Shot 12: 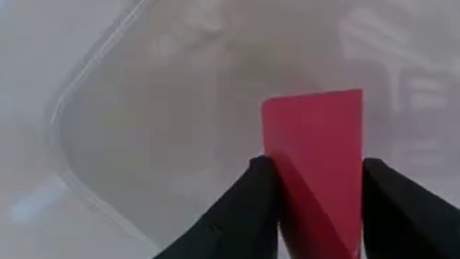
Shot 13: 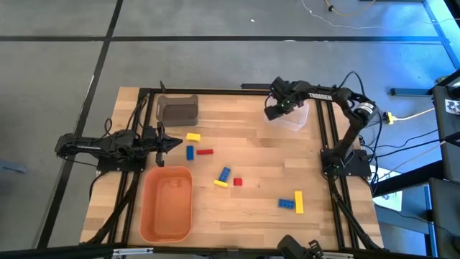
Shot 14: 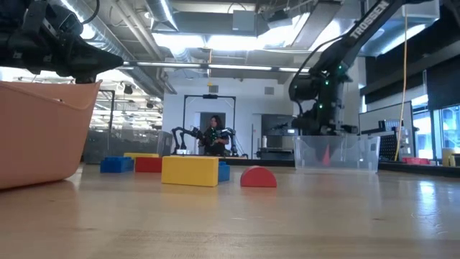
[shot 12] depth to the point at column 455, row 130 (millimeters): 122
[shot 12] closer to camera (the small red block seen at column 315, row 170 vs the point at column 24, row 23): small red block seen at column 315, row 170
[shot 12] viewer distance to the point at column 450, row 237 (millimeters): 65
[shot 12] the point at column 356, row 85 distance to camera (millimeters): 122
